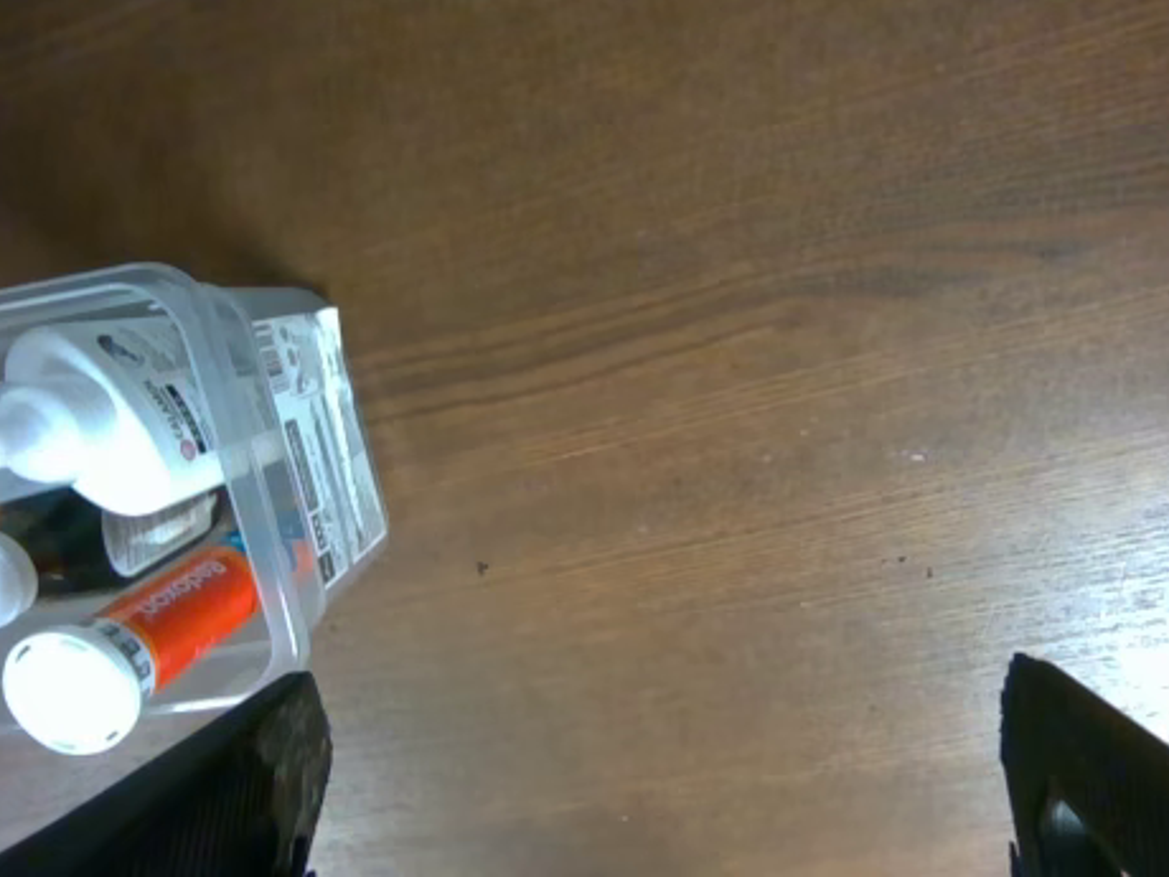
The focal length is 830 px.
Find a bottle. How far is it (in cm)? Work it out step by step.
Position in the image: (87, 423)
Edges: (35, 328), (47, 488)
Apparent size = sqrt((47 - 35)**2 + (488 - 328)**2) = 160 px
True size ~ 4.6 cm
Depth = focal length * true size / apparent size = 830 * 4.6 / 160 = 23.9 cm
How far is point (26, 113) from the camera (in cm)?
32.4
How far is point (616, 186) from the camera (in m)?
0.300
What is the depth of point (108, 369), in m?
0.232
